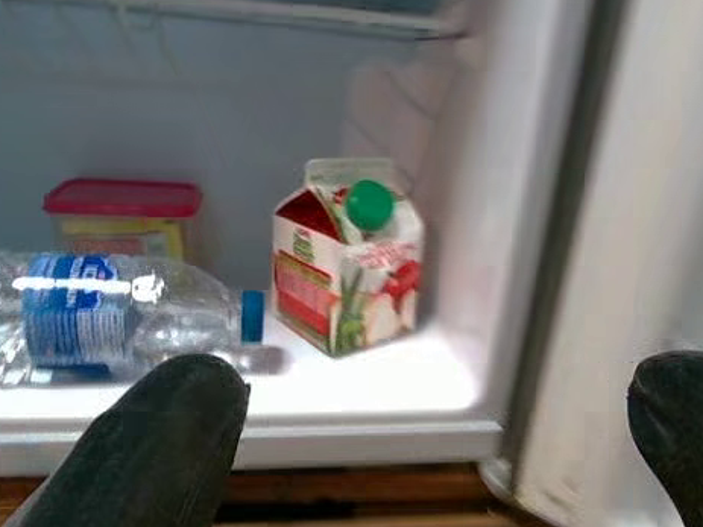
1. If the round green screw cap located at (x=368, y=198) were set centered on the juice carton located at (x=348, y=236), would some of the juice carton located at (x=348, y=236) still show around it when seen from above?
A) no
B) yes
B
2. Suppose the right arm holds the juice carton located at (x=348, y=236) and the left arm holds the round green screw cap located at (x=368, y=198), each across its width. Which arm has its fingers farther apart, left arm or right arm?
A) right arm
B) left arm
A
